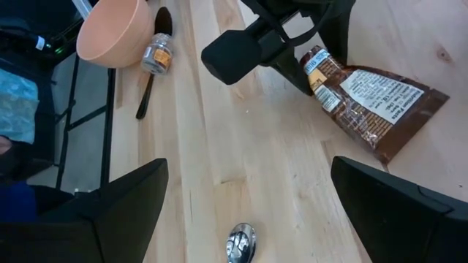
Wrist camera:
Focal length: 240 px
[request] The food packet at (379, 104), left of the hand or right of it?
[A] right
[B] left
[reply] [A] right
